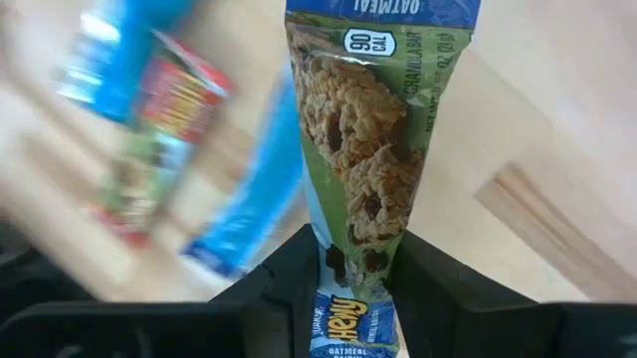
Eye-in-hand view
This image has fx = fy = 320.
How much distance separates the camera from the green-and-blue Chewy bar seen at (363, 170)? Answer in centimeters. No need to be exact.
7 cm
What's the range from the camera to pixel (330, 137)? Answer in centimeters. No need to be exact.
7 cm
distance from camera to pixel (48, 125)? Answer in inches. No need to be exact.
8 in
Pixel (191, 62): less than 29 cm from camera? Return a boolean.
True
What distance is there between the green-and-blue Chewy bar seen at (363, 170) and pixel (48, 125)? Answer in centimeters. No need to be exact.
23 cm
